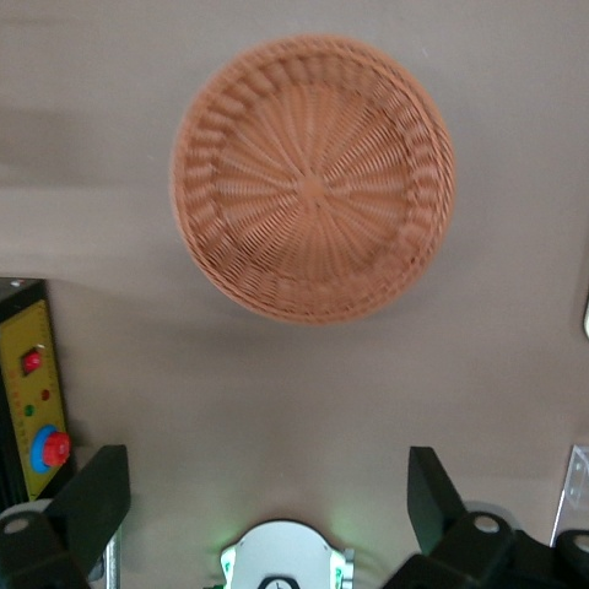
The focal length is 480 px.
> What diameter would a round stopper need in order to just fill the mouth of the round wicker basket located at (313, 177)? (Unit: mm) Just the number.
274
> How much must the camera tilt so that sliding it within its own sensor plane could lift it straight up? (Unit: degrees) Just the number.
71
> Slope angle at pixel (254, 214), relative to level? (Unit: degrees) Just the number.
1
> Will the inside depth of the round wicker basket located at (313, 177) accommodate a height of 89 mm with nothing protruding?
no
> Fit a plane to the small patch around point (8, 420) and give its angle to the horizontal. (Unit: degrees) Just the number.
84
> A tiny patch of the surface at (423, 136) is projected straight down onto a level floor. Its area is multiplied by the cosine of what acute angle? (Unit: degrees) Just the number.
62
